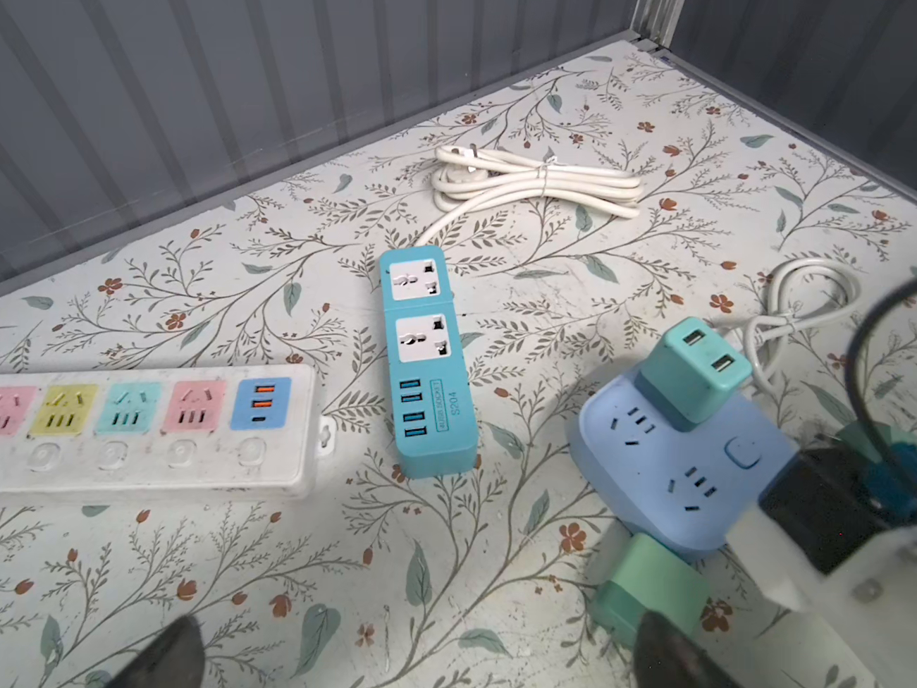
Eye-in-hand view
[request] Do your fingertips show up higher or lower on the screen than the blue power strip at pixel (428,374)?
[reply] lower
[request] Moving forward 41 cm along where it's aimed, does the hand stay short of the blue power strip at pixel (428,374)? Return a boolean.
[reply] false
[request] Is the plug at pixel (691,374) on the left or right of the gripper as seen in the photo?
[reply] right
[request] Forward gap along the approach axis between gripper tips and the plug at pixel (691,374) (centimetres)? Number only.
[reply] 15.3
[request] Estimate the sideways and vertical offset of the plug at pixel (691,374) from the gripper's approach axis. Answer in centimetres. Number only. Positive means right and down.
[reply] 14.3, 2.3
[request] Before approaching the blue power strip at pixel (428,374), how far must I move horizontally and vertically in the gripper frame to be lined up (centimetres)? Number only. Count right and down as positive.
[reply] 1.0, 4.9
